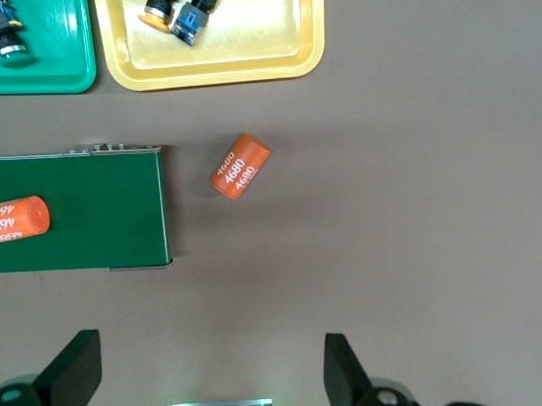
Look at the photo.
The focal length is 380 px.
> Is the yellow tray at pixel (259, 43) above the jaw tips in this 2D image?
Yes.
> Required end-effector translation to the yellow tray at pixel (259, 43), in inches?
Right 1.4in, up 8.8in, forward 13.7in.
